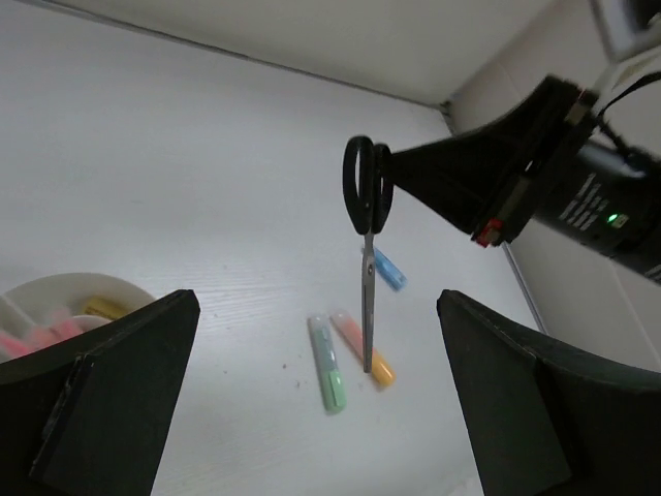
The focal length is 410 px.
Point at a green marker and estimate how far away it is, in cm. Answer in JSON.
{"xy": [334, 395], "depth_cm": 47.6}
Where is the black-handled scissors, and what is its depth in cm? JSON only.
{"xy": [368, 200], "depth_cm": 26.4}
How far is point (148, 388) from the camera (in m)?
0.11
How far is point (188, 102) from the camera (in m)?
0.56
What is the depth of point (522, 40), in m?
0.86
